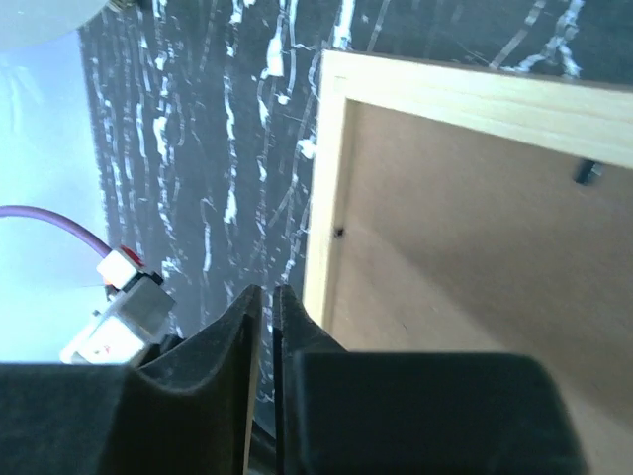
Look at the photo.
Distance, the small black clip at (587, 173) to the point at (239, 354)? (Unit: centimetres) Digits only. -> 9.6
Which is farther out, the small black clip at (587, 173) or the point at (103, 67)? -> point at (103, 67)
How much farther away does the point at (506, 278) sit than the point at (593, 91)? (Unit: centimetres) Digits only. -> 3.6
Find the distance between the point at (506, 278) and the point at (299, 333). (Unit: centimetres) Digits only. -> 7.5
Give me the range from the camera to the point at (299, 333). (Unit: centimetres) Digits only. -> 9.5
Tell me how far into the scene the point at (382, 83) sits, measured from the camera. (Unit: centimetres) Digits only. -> 14.5
